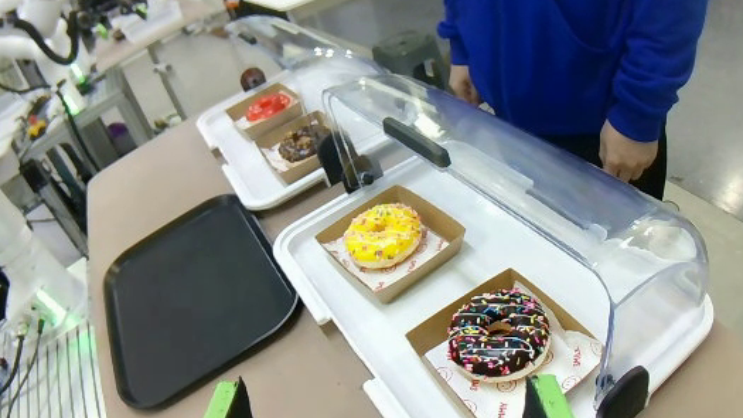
Looking through the camera, how would the black tray near x=194, y=294 have to move, left/right, up/down and forward/back, to end up at the white tray near x=392, y=405? 11.0 inches to the right, 2.6 inches down and 8.3 inches back
Which way along the image's horizontal axis does the yellow donut near x=384, y=235 need to go to meet the black tray near x=194, y=294? Reply with left or right. left
Does the yellow donut near x=384, y=235 appear to the left or to the right of the dark sprinkled donut near x=500, y=333 in the frame? left
What camera-frame translation would place the black tray near x=194, y=294 exactly where the shallow cardboard box near x=446, y=248 is (left/right, up/down, forward/back)? 13.1 inches to the right, 2.6 inches up and 3.5 inches back
